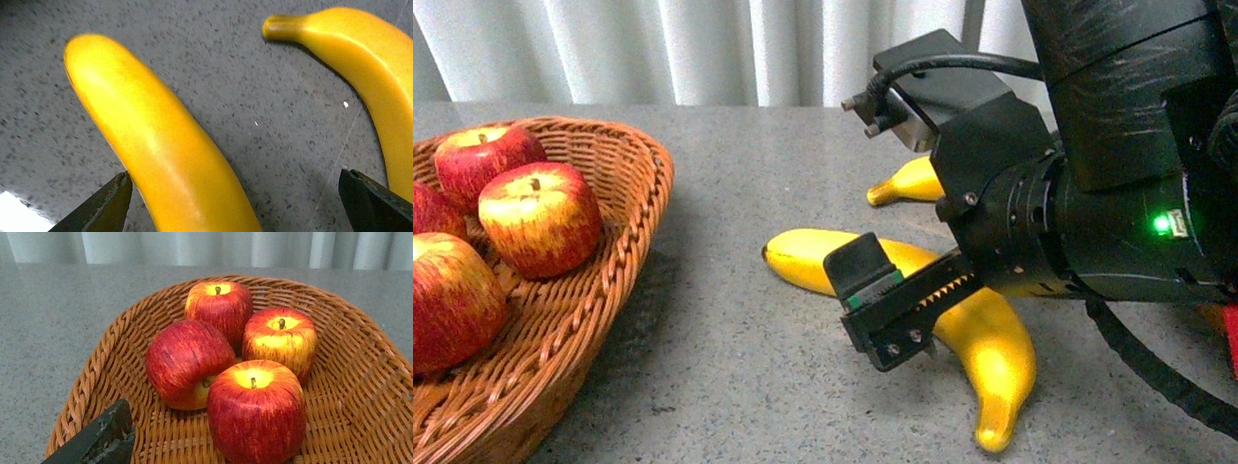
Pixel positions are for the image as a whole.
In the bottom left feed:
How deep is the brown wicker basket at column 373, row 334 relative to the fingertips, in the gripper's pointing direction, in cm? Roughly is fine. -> 18cm
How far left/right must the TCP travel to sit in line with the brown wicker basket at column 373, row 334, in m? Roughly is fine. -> 0.11m to the right
